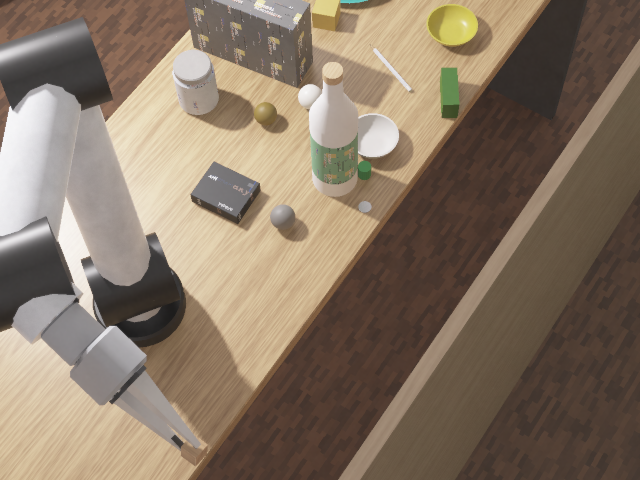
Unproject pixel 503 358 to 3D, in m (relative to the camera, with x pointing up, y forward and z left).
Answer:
(-0.199, 1.932, -0.309)

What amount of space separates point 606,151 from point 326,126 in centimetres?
41.6

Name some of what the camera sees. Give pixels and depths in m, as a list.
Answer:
- block (449, 92): 1.957 m

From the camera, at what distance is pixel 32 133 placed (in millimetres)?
1352

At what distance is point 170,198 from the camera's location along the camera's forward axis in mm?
1919

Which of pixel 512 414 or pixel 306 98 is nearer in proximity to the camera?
pixel 306 98

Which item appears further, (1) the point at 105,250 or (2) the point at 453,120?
(2) the point at 453,120

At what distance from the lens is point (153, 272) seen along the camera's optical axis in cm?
169.2

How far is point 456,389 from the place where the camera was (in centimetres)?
159.4

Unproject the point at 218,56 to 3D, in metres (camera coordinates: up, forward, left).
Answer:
(0.327, 2.049, 0.181)

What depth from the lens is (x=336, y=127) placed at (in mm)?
1740

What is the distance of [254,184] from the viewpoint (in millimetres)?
1898

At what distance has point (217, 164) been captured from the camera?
191.8 centimetres

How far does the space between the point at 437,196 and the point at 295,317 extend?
0.92m

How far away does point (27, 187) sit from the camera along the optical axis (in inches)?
52.29

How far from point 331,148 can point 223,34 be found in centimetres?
34.5

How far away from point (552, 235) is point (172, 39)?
1.50 metres

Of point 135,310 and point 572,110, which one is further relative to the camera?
point 572,110
